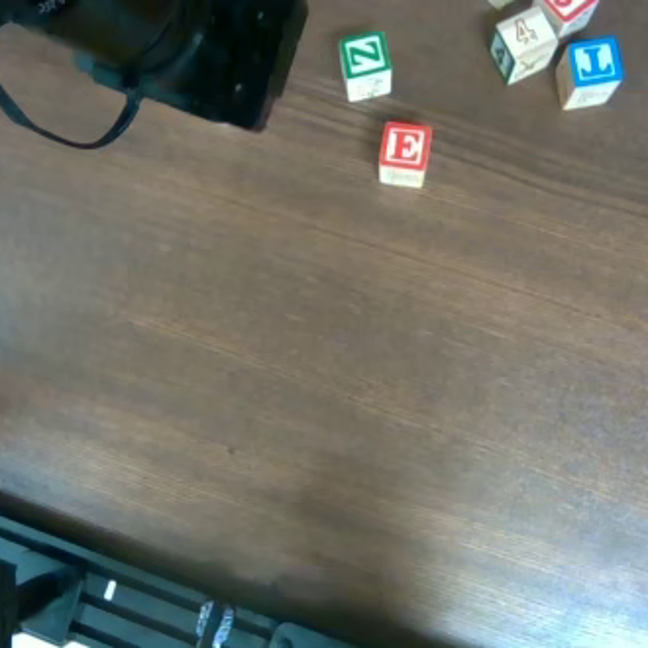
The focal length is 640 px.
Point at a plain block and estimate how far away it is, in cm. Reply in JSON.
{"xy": [523, 42], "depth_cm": 41.2}
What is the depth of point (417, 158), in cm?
41.2
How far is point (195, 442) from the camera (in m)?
0.44
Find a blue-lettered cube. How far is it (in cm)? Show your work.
Location: (588, 71)
Edge pixels: (584, 42), (595, 104)
Span in pixels = sqrt((595 - 584)^2 + (104 - 42)^2) = 63 px
Real span ≈ 3.9 cm
Distance from the camera = focal length * real span / span in pixels = 640 * 3.9 / 63 = 39.6 cm
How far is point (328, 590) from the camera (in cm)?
41.7
